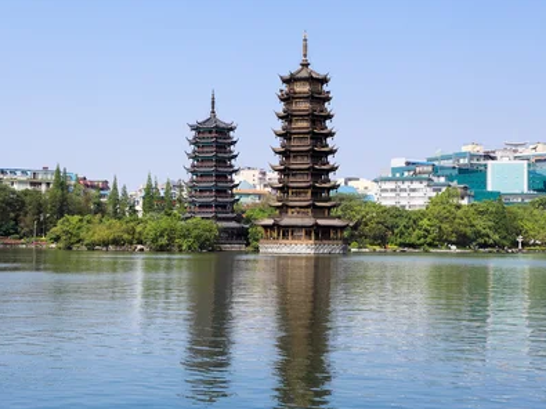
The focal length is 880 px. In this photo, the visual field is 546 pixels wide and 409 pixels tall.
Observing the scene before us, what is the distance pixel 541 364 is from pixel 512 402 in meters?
5.19

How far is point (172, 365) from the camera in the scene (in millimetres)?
21544

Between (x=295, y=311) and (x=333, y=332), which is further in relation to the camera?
(x=295, y=311)

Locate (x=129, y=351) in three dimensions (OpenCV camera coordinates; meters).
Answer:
(-3.89, 3.99, 23.72)

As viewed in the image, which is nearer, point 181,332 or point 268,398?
point 268,398

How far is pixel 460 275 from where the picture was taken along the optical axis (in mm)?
61842

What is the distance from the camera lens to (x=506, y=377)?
67.9 ft

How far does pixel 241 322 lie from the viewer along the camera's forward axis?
1194 inches

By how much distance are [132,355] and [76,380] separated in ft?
11.9

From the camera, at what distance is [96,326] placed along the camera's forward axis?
1137 inches

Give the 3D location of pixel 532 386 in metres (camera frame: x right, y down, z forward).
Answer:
(5.79, 4.05, 19.80)

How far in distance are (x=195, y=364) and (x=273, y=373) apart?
231 cm

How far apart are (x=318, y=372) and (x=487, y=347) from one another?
683cm

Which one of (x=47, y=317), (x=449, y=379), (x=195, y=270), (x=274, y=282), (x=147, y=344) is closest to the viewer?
(x=449, y=379)

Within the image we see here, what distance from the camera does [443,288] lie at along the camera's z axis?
48.8 meters

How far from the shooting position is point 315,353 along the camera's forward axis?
937 inches

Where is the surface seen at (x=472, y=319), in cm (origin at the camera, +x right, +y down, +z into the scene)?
(731, 424, 3256)

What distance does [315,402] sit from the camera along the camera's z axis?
17.6 meters

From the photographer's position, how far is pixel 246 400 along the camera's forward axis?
17.7 metres

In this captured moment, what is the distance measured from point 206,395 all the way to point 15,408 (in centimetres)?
380

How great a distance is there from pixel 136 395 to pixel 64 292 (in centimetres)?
2609

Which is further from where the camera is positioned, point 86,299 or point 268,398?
point 86,299

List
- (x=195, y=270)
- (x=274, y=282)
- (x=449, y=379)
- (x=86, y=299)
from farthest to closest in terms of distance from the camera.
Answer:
1. (x=195, y=270)
2. (x=274, y=282)
3. (x=86, y=299)
4. (x=449, y=379)
